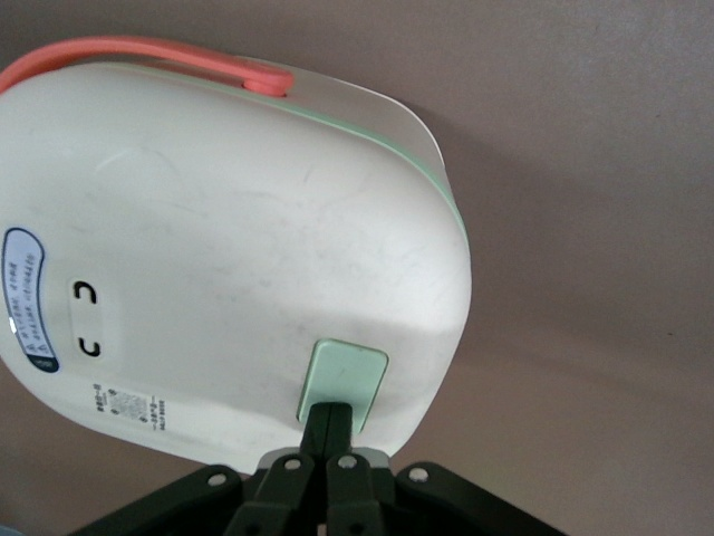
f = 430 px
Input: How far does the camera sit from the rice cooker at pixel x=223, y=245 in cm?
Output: 13.0 centimetres
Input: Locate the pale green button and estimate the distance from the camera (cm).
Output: x=345, y=376, 14.8 centimetres
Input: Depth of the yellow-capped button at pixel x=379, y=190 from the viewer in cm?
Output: yellow-capped button not found
